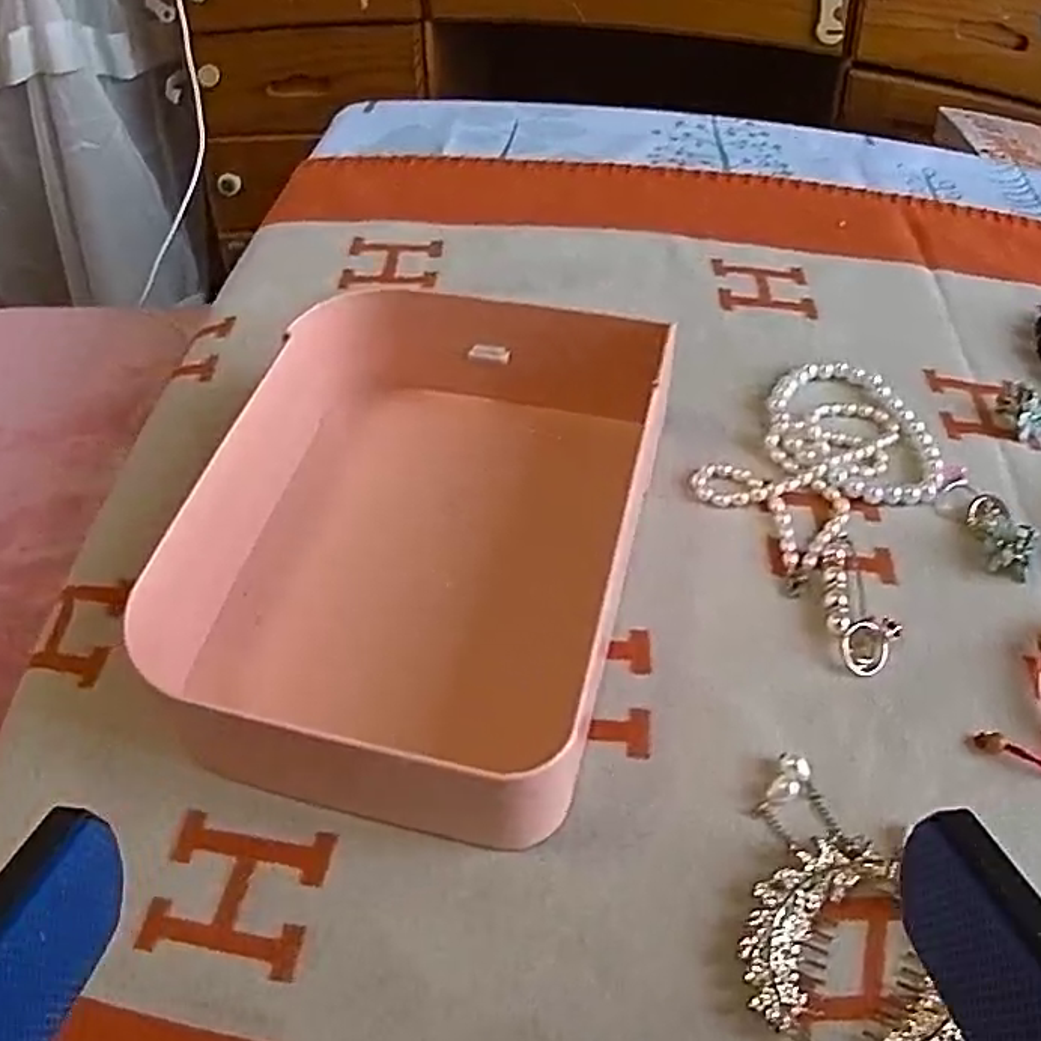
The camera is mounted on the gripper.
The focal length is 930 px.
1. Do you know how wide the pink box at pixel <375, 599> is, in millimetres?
139 millimetres
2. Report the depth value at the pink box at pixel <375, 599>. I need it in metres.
0.300 metres
